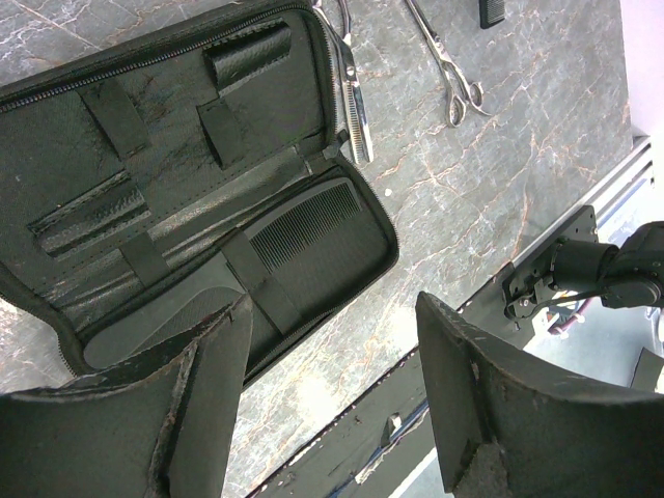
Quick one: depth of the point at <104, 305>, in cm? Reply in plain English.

The range from the camera to the point at <104, 305> is 23.3 cm.

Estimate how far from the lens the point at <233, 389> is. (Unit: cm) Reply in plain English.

Seen from the camera, the point at <233, 389> lies at a depth of 12.2 cm.

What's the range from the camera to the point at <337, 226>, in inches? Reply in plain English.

The z-distance from the camera to the point at <337, 226> is 12.3 in.

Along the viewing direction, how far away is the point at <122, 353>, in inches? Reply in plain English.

Seen from the camera, the point at <122, 353> lies at a depth of 9.3 in.

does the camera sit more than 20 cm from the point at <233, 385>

No.

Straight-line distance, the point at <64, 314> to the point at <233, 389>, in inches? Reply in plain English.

As the crow flies, the point at <64, 314> to the point at <233, 389> is 6.1 in.

